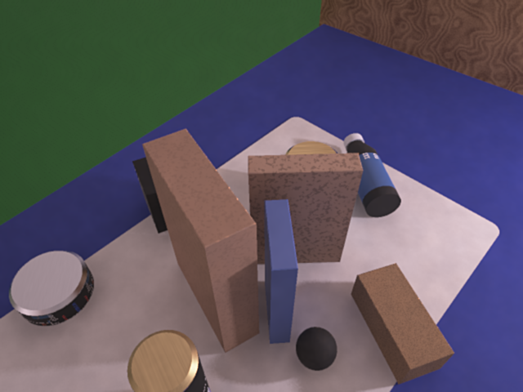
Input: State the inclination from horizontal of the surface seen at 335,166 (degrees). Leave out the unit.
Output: 1
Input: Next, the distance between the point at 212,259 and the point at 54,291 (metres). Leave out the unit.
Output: 0.251
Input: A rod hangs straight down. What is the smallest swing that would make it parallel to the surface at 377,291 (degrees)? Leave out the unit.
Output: 90
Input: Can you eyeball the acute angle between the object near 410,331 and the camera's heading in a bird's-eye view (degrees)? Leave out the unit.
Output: 18
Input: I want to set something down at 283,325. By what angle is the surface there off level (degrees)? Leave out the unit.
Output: 90
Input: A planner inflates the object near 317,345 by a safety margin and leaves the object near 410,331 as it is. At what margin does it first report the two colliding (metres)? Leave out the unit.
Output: 0.049
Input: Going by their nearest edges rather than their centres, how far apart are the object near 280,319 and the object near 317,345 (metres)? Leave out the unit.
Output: 0.009
